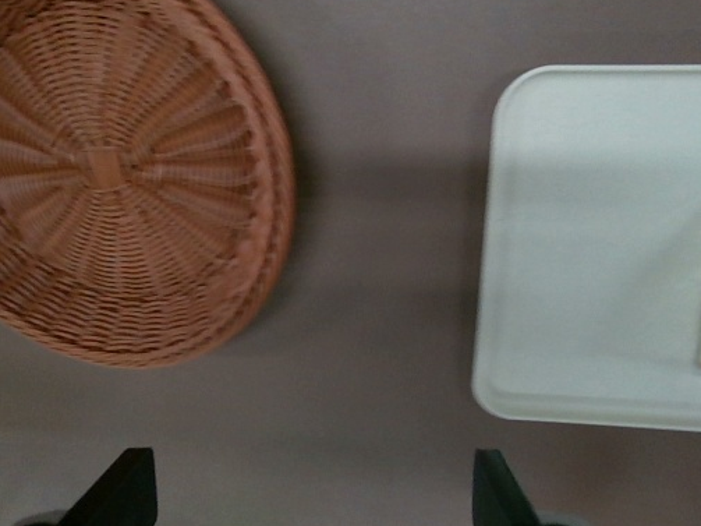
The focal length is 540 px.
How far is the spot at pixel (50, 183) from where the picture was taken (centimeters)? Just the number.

41.6

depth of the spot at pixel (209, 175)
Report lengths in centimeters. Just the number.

39.4

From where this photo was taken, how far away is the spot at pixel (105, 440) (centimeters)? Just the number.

51.9

